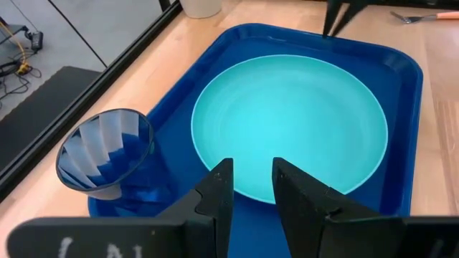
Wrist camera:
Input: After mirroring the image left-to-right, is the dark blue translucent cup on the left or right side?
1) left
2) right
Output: 2) right
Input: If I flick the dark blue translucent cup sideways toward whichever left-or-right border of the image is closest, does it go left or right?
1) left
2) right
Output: 1) left
